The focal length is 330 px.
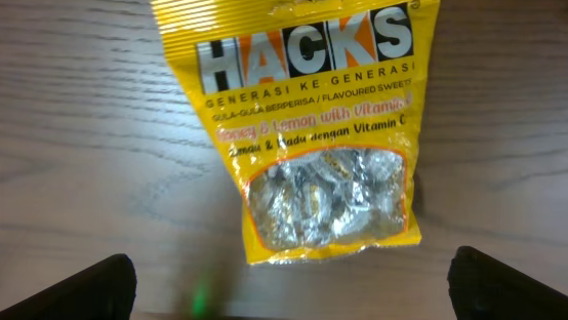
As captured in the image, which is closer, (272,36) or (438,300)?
(272,36)

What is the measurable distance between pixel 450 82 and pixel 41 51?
19.4 cm

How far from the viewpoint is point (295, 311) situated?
11.48 inches

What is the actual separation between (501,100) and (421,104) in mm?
54

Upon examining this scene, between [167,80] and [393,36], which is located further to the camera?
[167,80]

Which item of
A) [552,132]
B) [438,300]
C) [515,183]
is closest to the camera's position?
[552,132]

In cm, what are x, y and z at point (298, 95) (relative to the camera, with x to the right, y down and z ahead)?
(0.6, -2.7, 13.8)

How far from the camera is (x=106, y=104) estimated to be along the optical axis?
168mm

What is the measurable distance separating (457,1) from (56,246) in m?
0.285

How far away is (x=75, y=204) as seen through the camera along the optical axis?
211 millimetres

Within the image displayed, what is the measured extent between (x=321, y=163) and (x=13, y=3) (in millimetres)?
149

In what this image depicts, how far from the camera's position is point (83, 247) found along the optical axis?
0.776 ft

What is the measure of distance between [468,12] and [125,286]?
16.6cm

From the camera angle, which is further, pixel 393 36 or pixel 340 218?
pixel 340 218

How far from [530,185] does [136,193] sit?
0.242 m

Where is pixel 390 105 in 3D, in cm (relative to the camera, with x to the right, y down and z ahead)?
(4.5, -2.4, 14.1)

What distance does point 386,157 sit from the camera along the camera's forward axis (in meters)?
0.156

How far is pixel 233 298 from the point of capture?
278mm

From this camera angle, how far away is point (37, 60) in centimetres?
15.3

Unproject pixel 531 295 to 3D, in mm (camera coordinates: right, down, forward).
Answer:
(49, 27, 66)

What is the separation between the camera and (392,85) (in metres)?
0.138

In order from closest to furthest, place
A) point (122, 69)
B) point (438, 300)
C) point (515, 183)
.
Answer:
point (122, 69)
point (515, 183)
point (438, 300)

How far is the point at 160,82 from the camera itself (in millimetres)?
161
